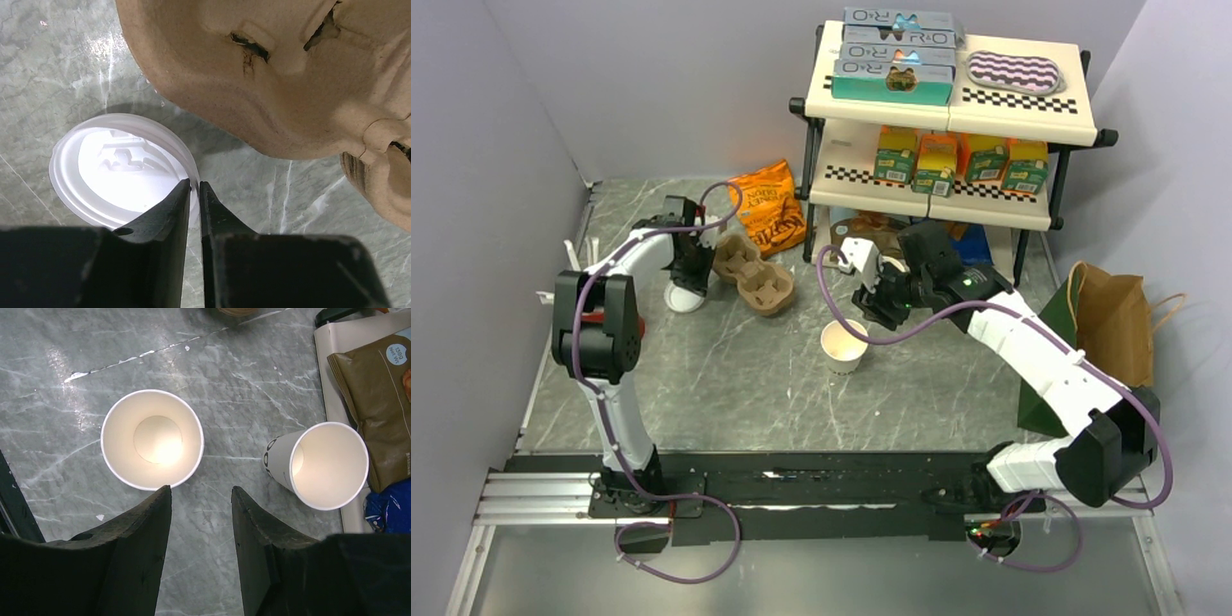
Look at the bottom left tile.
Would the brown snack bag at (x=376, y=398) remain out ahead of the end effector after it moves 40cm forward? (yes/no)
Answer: No.
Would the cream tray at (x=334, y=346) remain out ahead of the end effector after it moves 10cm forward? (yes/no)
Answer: Yes.
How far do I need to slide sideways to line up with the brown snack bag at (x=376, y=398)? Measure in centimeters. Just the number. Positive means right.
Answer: 20.7
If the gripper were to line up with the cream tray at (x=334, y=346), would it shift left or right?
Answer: right
